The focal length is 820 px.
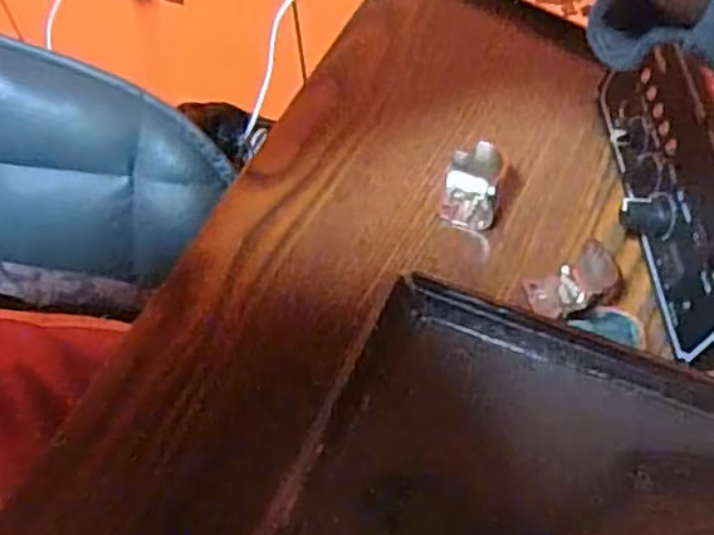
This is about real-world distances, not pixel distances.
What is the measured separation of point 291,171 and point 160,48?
2.233 feet

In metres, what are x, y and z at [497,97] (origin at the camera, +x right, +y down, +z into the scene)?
(0.068, -0.083, 0.394)

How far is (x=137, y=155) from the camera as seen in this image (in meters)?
0.650

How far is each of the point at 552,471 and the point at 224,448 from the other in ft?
0.464

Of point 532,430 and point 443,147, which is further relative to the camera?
point 443,147

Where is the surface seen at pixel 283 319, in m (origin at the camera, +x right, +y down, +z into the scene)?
(-0.030, 0.021, 0.334)

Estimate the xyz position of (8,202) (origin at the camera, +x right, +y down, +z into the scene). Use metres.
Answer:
(-0.274, -0.051, 0.661)

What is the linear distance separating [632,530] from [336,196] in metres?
0.211

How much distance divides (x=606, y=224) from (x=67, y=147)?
1.494ft

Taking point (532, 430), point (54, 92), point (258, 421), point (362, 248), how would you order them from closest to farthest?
1. point (532, 430)
2. point (258, 421)
3. point (362, 248)
4. point (54, 92)

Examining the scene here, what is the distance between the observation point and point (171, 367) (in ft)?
1.051

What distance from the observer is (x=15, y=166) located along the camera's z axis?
2.134 feet

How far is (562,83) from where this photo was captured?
0.393m

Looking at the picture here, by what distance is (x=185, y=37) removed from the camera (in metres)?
0.966

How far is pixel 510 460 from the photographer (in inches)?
8.05

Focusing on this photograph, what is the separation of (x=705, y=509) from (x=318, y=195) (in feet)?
0.719

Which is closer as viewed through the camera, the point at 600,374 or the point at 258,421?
the point at 600,374

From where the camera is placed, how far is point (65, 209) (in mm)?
664

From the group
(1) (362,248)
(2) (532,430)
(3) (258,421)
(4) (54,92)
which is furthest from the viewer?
(4) (54,92)

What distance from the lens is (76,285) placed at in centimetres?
66.5

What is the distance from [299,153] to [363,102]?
0.042 meters

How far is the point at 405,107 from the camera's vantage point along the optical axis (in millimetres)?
393
